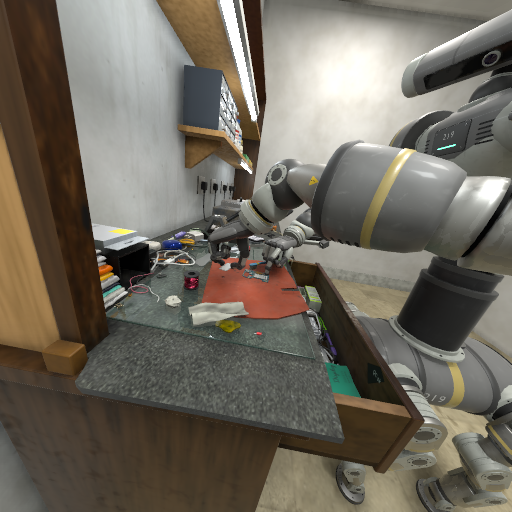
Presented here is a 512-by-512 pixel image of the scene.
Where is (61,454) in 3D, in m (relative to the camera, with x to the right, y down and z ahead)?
(-0.321, 0.328, 0.297)

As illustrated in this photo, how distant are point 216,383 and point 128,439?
0.697 ft

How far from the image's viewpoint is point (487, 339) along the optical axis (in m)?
1.64

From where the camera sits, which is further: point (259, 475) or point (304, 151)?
point (304, 151)

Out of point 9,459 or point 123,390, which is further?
point 9,459

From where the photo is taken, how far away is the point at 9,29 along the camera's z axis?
10.7 centimetres

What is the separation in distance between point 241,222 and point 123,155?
0.36 metres

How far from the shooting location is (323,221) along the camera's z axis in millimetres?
201

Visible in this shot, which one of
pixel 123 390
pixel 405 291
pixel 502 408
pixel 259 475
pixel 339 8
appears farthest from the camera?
pixel 405 291

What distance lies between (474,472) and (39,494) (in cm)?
105.4

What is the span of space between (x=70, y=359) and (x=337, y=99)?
8.310 ft

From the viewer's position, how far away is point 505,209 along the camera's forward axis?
12.4cm

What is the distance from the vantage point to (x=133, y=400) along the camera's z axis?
0.553 feet

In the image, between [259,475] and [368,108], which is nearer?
[259,475]

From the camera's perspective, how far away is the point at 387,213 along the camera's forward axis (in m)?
0.16

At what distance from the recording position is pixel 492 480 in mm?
486

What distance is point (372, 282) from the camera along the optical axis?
7.885 ft

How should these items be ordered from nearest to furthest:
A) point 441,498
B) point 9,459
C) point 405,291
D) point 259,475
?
point 259,475
point 9,459
point 441,498
point 405,291

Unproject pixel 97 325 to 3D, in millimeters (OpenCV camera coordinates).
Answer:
(-182, 80, 206)

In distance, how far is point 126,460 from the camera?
28.6 centimetres

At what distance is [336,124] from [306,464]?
100.44 inches

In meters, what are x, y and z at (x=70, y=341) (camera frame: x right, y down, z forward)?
(-0.196, 0.090, 0.190)

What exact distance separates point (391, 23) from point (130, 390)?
115.12 inches
